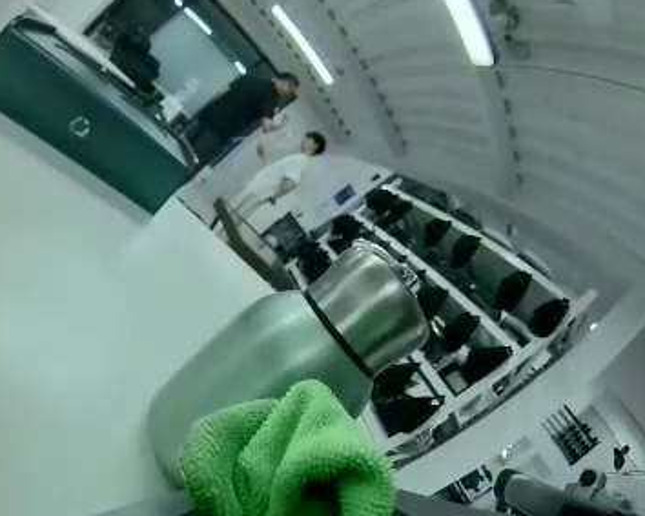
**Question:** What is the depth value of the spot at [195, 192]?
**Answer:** About 4.27 m.

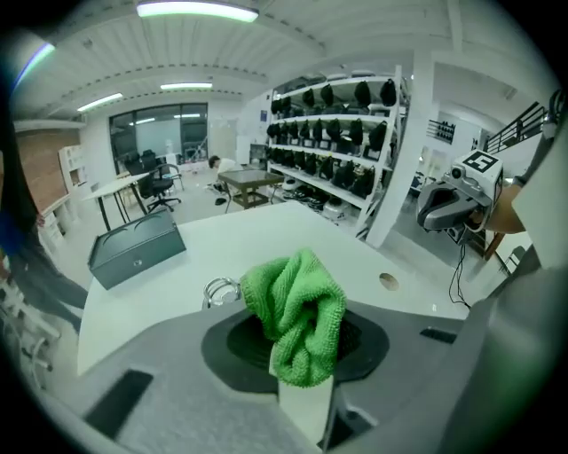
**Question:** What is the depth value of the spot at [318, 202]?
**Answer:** About 1.98 m.

